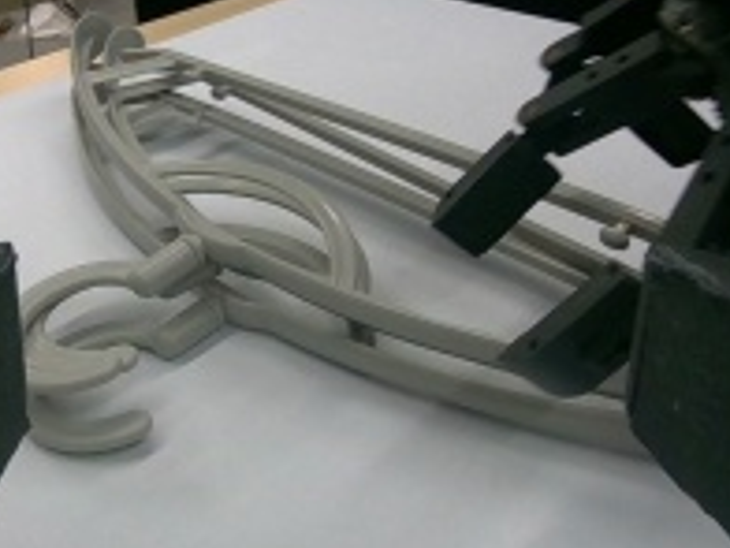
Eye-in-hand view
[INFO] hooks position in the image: column 94, row 359
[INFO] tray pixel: Not found
